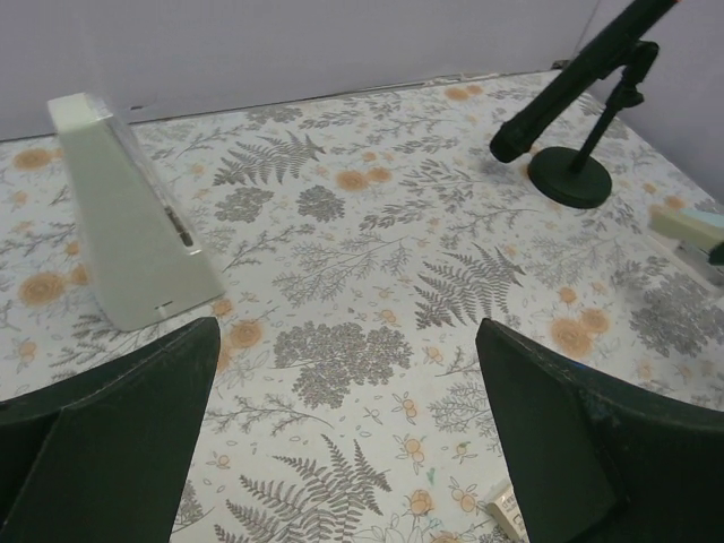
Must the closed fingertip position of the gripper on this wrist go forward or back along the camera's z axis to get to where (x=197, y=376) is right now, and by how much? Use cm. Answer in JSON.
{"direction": "back", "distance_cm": 2.0}

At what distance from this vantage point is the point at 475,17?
70.6 cm

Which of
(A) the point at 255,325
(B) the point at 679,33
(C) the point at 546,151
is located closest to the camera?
(A) the point at 255,325

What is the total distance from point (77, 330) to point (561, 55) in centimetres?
91.7

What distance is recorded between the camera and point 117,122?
0.961ft

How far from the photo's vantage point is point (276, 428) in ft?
1.223

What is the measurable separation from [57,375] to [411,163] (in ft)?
1.536

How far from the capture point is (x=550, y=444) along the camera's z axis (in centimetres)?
9.6

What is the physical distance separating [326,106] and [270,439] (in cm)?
48.8

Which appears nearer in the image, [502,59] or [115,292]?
[115,292]

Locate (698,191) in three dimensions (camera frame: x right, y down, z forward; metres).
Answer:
(0.507, -0.123, 0.643)

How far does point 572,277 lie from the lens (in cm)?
51.3

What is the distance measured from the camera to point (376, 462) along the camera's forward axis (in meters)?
0.366

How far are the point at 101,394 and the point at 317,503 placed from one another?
30.4 cm

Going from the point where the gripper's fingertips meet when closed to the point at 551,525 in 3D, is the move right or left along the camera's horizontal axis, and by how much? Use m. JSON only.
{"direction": "right", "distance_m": 0.045}

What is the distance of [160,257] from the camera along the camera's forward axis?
1.214 ft

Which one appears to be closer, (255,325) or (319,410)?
(319,410)

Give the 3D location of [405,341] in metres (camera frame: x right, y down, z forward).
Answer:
(0.052, 0.064, 0.438)

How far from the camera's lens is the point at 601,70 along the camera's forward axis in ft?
1.581

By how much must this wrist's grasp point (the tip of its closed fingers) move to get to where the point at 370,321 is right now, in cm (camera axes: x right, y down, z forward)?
(1.9, 2.8, 29.7)

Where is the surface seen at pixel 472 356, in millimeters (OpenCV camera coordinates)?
(117, 80, 436)

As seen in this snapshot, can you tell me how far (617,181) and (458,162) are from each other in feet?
0.771

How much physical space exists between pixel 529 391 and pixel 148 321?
38.3 cm

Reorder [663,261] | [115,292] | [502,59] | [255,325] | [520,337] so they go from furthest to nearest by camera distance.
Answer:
1. [502,59]
2. [663,261]
3. [255,325]
4. [115,292]
5. [520,337]

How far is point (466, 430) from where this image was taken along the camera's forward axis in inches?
15.39

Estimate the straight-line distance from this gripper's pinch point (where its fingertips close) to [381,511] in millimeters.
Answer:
257

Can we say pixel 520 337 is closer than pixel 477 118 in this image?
Yes
